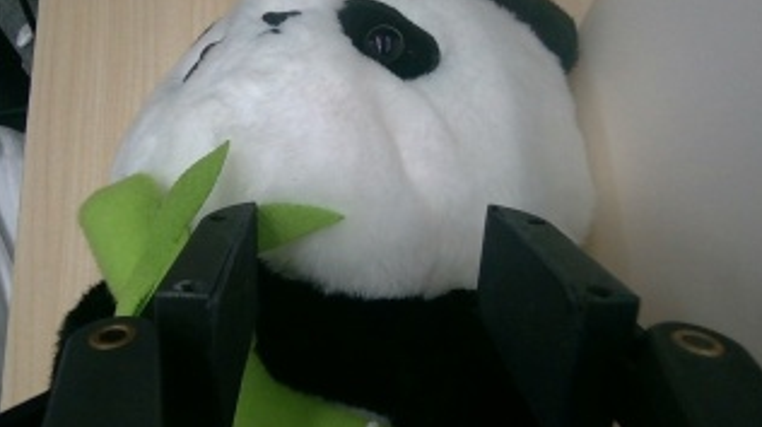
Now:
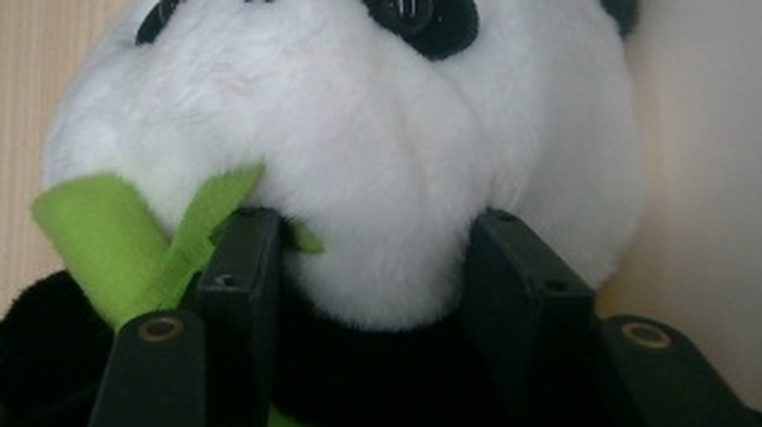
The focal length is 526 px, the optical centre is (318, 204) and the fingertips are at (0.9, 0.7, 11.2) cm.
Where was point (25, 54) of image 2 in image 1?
[90, 116]
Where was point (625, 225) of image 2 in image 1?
[581, 210]
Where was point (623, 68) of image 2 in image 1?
[565, 90]
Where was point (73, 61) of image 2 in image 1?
[129, 117]
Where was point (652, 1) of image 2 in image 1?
[589, 40]
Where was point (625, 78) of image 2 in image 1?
[567, 97]
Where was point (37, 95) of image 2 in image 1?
[99, 147]
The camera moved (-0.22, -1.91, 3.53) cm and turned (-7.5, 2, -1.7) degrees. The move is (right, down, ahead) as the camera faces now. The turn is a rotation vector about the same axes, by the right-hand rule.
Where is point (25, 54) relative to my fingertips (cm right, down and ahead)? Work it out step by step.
Match in image 1: (90, 116)
Lens distortion: small
With the camera's turn undone = (90, 116) rotated by (7.5, -2, 1.7) degrees = (64, 34)
Shift in x = 64 − 25 = 39 px
Pixels from centre = 64 − 318 = -254 px
Depth = (focal length × move right − pixels from centre × move ahead) ÷ shift = (526 × (-0.22) − (-254) × 3.53) ÷ 39 = (-115.72 − (-896.62)) ÷ 39 = 780.9 ÷ 39 = 20.0 cm
Right of the camera = (x − centre x) × depth ÷ focal length = (25 − 318) × 20.0 ÷ 526 = -11.1 cm
Down from the camera = (y − centre y) × depth ÷ focal length = (54 − 204) × 20.0 ÷ 526 = -5.7 cm
Offset = (right, down, depth) − fingertips = (-11.1, -5.7, 20.0) − (0.9, 0.7, 11.2) = (-12.0, -6.4, 8.8) cm
Between the fingers? no
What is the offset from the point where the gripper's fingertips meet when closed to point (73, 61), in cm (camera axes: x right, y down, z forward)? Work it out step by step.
Match in image 1: (129, 117)
Lens distortion: small
With the camera's turn undone = (129, 117) rotated by (7.5, -2, 1.7) degrees = (105, 36)
Shift in x = 105 − 73 = 32 px
Pixels from centre = 105 − 318 = -213 px
Depth = (focal length × move right − pixels from centre × move ahead) ÷ shift = (526 × (-0.22) − (-213) × 3.53) ÷ 32 = (-115.72 − (-751.89)) ÷ 32 = 636.17 ÷ 32 = 19.9 cm
Right of the camera = (x − centre x) × depth ÷ focal length = (73 − 318) × 19.9 ÷ 526 = -9.3 cm
Down from the camera = (y − centre y) × depth ÷ focal length = (61 − 204) × 19.9 ÷ 526 = -5.4 cm
Offset = (right, down, depth) − fingertips = (-9.3, -5.4, 19.9) − (0.9, 0.7, 11.2) = (-10.2, -6.1, 8.7) cm
Between the fingers? no
